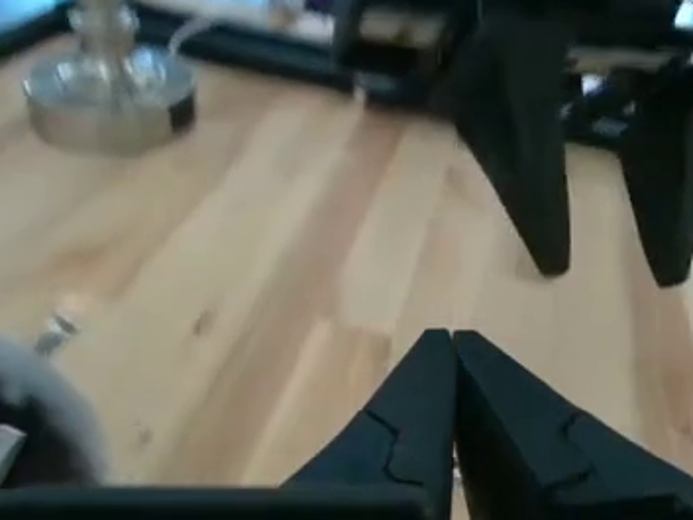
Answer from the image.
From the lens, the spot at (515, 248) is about 44.1 centimetres away.
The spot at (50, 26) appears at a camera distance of 63.5 centimetres.
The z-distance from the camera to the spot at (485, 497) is 8.1 centimetres.
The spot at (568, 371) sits 35.4 centimetres from the camera.
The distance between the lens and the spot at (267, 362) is 34.3 centimetres.
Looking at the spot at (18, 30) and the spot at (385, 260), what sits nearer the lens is the spot at (385, 260).
